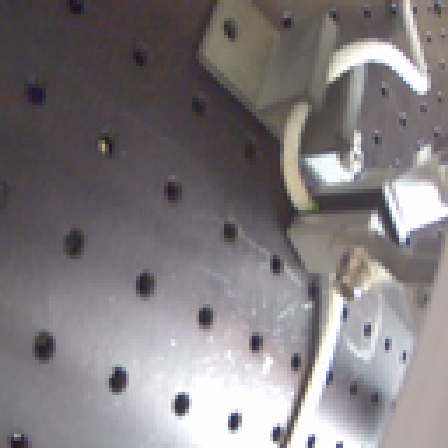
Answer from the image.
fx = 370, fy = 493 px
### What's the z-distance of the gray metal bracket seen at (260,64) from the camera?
about 134 mm

